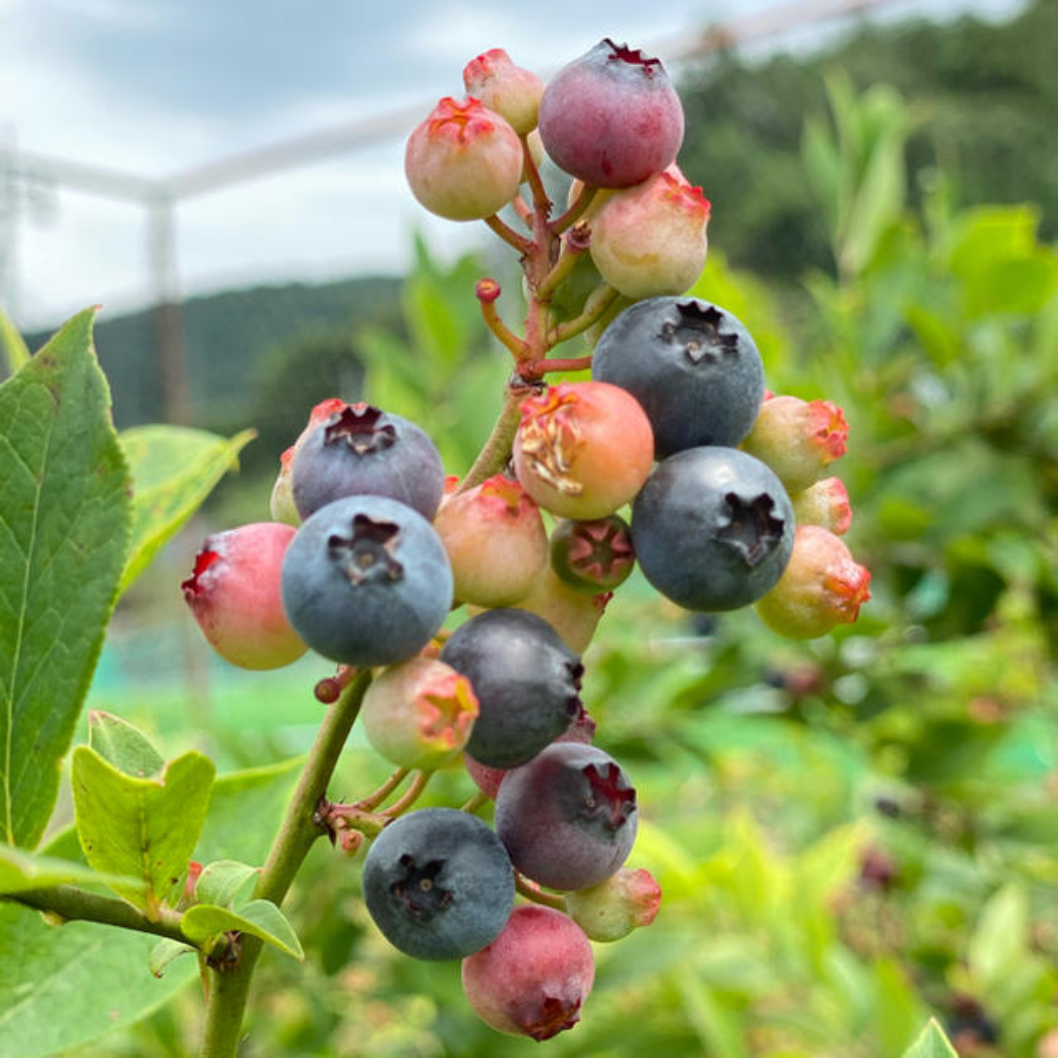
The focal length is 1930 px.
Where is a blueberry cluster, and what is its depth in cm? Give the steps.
Position in the image: (539, 536)
Edges: (481, 1015), (630, 48)
Apparent size = sqrt((630 - 481)^2 + (1015 - 48)^2) = 978 px
True size ≈ 9.5 cm
Depth = focal length * true size / apparent size = 1930 * 9.5 / 978 = 18.7 cm
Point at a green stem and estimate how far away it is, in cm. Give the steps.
Position in the image: (100, 911)
Edges: (5, 896), (195, 944)
Apparent size = sqrt((195 - 5)^2 + (944 - 896)^2) = 196 px
True size ≈ 1.9 cm
Depth = focal length * true size / apparent size = 1930 * 1.9 / 196 = 18.7 cm
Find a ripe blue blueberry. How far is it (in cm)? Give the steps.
Position in the image: (366, 581)
Edges: (319, 509), (414, 653)
Apparent size = sqrt((414 - 319)^2 + (653 - 509)^2) = 173 px
True size ≈ 1.5 cm
Depth = focal length * true size / apparent size = 1930 * 1.5 / 173 = 16.7 cm
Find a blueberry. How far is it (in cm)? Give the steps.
Position in the image: (685, 371)
Edges: (615, 319), (752, 424)
Apparent size = sqrt((752 - 615)^2 + (424 - 319)^2) = 173 px
True size ≈ 1.7 cm
Depth = focal length * true size / apparent size = 1930 * 1.7 / 173 = 19.0 cm
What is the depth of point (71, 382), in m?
0.187
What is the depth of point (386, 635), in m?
0.173
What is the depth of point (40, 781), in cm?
19.2
